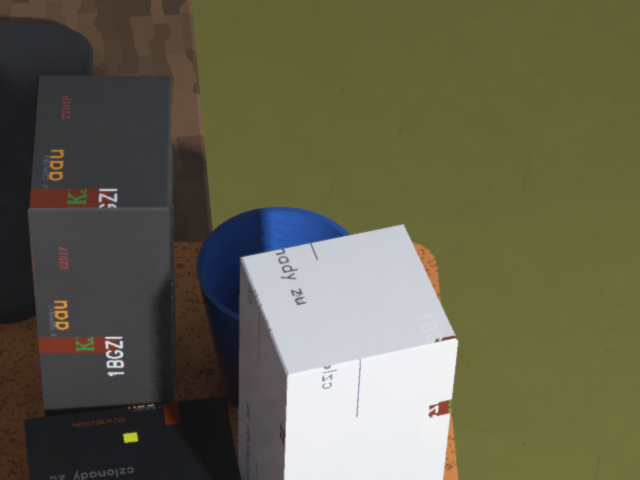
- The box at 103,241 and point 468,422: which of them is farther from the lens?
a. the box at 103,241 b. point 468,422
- b
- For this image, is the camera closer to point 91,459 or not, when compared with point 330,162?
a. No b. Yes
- b
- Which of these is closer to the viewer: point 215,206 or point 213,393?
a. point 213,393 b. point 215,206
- a
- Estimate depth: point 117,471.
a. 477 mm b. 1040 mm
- b
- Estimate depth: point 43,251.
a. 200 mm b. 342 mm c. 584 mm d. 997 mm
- d
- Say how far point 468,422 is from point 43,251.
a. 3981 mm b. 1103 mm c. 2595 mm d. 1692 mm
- b
